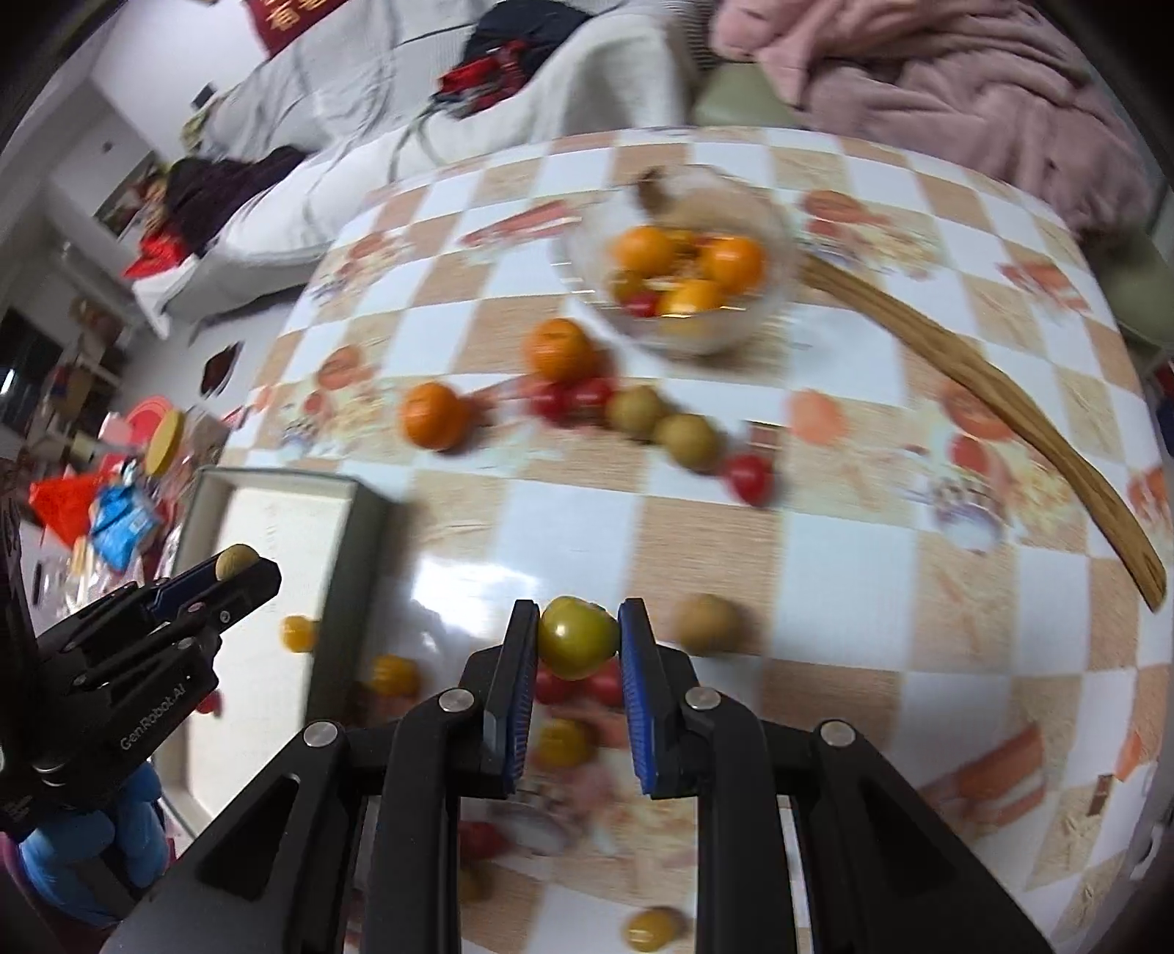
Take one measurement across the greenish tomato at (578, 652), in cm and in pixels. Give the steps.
True size ≈ 2.2 cm
Endpoints: (578, 598), (578, 682)
Size in the image = 682 - 598 = 84 px
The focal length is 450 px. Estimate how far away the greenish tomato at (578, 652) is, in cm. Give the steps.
Depth = focal length * true size / size in the image = 450 * 2.2 / 84 = 11.8 cm
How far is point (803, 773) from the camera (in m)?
0.058
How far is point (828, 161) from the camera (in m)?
0.245
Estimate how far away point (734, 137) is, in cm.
27.6
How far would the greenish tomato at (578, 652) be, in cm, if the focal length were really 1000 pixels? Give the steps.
Depth = focal length * true size / size in the image = 1000 * 2.2 / 84 = 26.2 cm
